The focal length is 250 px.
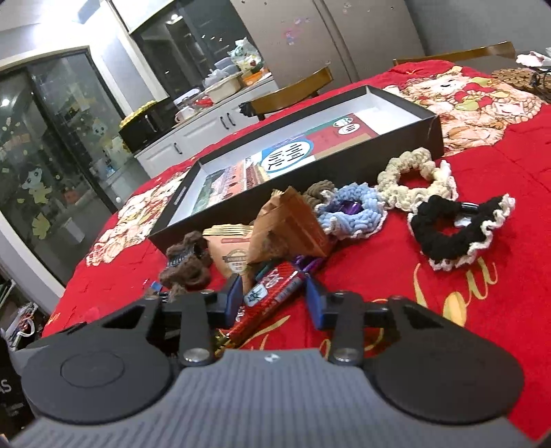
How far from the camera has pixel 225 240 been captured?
193 mm

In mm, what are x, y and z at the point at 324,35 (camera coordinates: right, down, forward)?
(279, -989, 1106)

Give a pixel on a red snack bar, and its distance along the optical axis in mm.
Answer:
[272,293], 147 mm

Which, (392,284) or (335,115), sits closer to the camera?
(392,284)

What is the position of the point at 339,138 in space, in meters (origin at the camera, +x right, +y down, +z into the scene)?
(0.087, -0.106, 0.317)

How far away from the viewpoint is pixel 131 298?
0.261 m

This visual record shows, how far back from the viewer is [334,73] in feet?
4.050

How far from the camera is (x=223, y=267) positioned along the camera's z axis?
0.187 metres

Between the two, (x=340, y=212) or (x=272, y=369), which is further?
(x=340, y=212)

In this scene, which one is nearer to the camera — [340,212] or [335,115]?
[340,212]

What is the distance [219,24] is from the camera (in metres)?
1.702

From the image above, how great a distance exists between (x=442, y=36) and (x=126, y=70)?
2549mm

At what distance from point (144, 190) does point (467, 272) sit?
2.442 ft

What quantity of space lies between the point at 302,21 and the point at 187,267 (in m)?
1.408

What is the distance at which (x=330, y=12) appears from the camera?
3.334 ft

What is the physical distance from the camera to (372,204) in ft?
0.583

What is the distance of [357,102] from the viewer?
0.361 meters

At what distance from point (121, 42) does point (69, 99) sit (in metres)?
0.745
